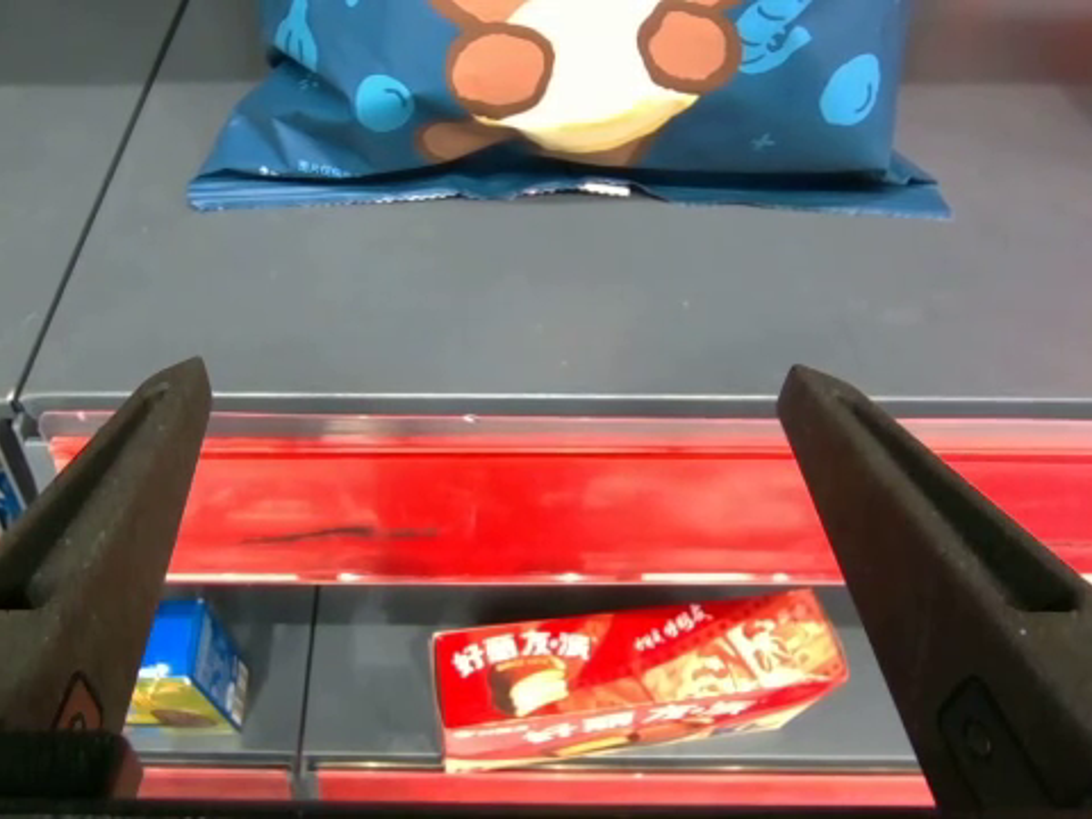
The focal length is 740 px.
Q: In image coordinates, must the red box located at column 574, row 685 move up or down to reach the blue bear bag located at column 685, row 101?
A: up
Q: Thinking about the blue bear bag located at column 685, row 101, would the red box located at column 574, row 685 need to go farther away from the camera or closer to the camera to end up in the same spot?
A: closer
